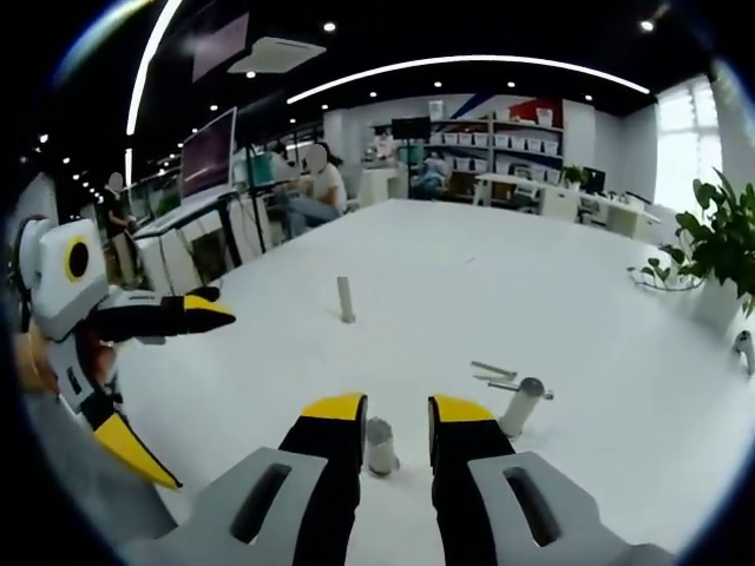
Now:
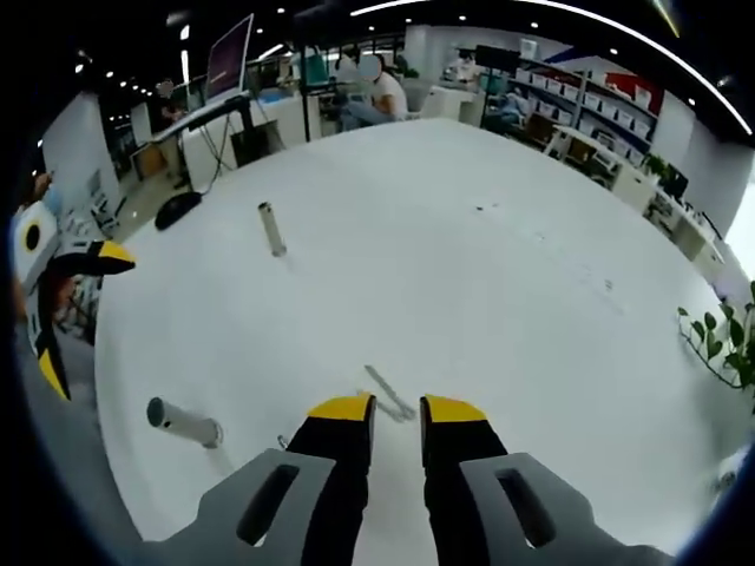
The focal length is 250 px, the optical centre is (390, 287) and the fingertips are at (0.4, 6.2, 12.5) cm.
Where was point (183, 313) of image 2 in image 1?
[280, 382]
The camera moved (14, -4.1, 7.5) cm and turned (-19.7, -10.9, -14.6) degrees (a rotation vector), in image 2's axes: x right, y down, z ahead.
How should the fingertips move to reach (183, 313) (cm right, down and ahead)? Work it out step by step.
Same point in image 1: (280, 382)
Lens distortion: too large to triangulate
Estimated depth ≈ 20.0 cm
Right of the camera ≈ -22.4 cm
Down from the camera ≈ 2.8 cm
From the fingertips = (right, down, depth) - fingertips = (-22.4, 2.8, 20.0) - (0.4, 6.2, 12.5) = (-22.8, -3.4, 7.5) cm
Between the fingers? no
